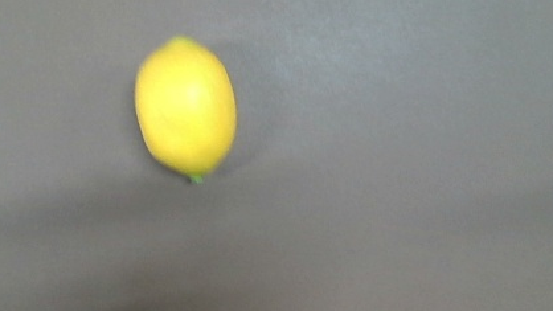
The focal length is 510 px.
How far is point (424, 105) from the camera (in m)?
0.36
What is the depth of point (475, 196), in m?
0.37
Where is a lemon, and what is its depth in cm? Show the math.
Position in the image: (185, 109)
Edges: (185, 37), (185, 175)
Size in pixels = 175 - 37 = 138 px
True size ≈ 8.4 cm
Distance from the camera = focal length · true size / size in pixels = 510 · 8.4 / 138 = 31.0 cm
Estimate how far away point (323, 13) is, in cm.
34.8
